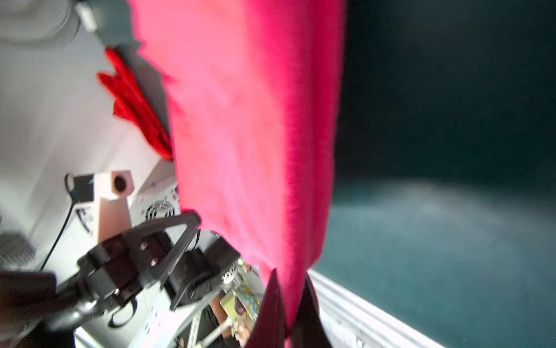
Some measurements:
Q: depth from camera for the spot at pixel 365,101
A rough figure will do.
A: It's about 10 cm away.
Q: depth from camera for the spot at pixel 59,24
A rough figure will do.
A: It's about 45 cm away.
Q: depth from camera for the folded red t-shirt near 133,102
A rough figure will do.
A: It's about 43 cm away.
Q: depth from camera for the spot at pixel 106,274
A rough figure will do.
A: It's about 20 cm away.
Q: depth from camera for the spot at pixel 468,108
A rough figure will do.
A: It's about 7 cm away.
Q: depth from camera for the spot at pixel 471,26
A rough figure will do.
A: It's about 6 cm away.
